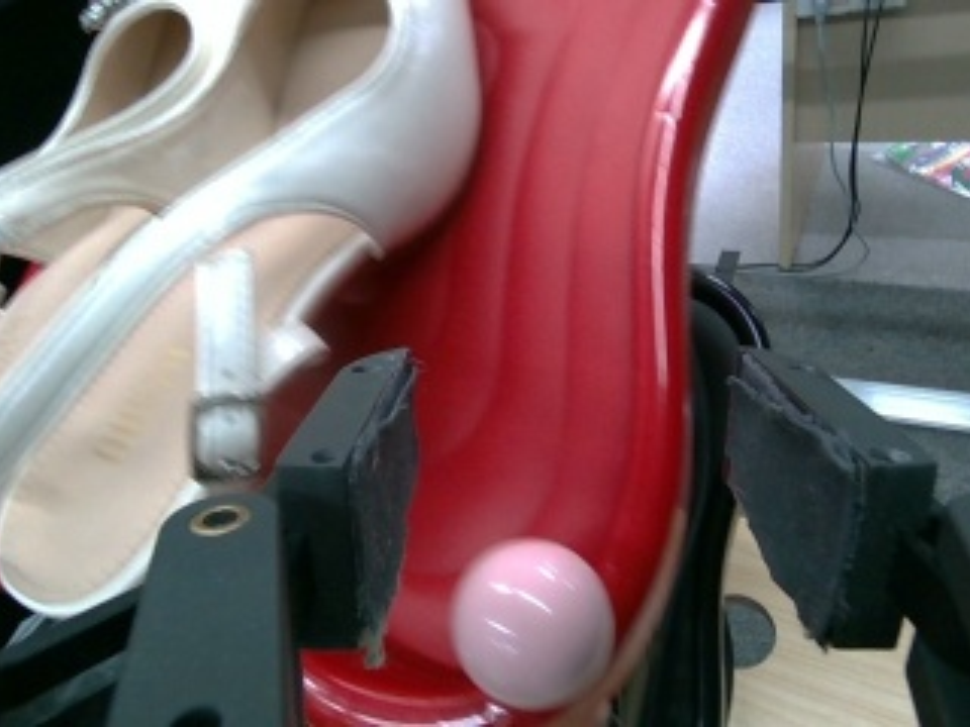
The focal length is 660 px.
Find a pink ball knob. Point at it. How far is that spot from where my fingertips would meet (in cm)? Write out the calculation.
Where the fingertips would meet: pixel (571, 401), depth ≈ 11.2 cm
Pink ball knob: pixel (531, 622), depth ≈ 12.3 cm
Forward = object depth - fingertip depth = 12.3 - 11.2 = 1.1 cm
Right of the fingertips ≈ -0.7 cm
Down from the fingertips ≈ 4.2 cm
Distance = √(forward² + right² + down²) = √(1.1² + (-0.7)² + 4.2²) = 4.4 cm
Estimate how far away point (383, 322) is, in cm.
20.3
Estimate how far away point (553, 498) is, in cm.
16.3
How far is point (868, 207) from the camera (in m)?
1.740
